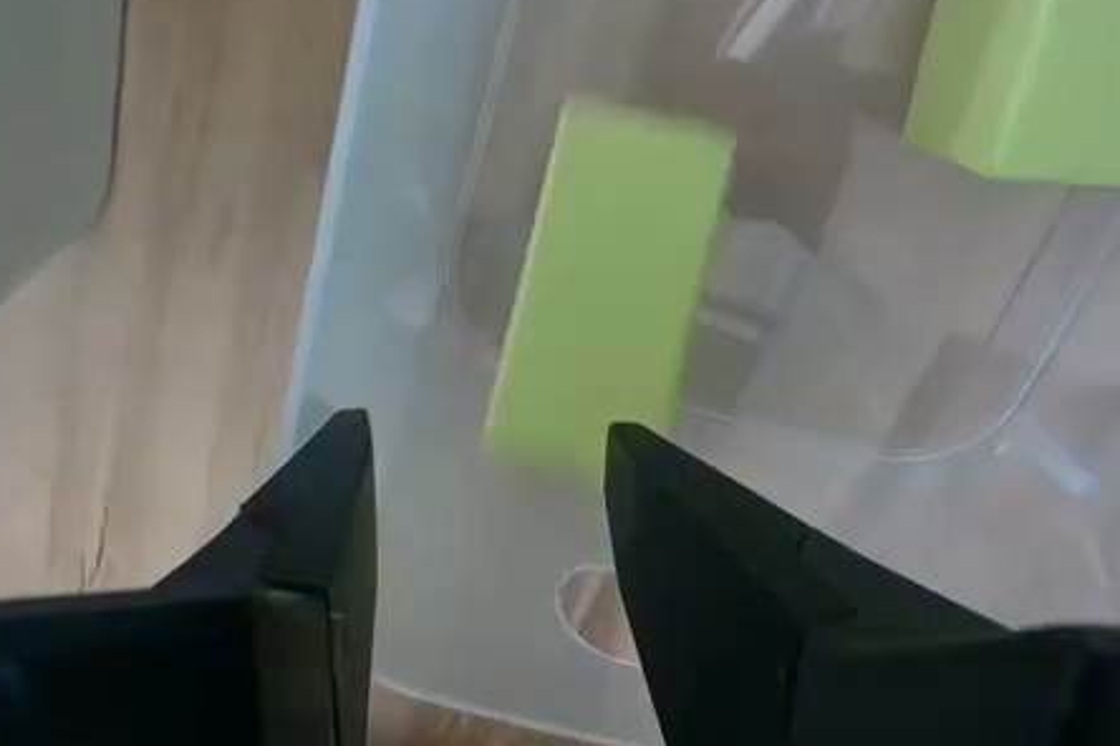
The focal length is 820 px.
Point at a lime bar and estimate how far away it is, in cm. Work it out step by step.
Position in the image: (606, 283)
Edge pixels: (568, 468), (654, 113)
Size in pixels = √((654 − 568)² + (468 − 113)²) = 365 px
Actual size ≈ 5.7 cm
Depth = focal length × actual size / size in pixels = 820 × 5.7 / 365 = 12.8 cm
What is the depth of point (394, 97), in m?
0.157
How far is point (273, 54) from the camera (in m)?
0.156
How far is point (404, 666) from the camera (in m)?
0.214
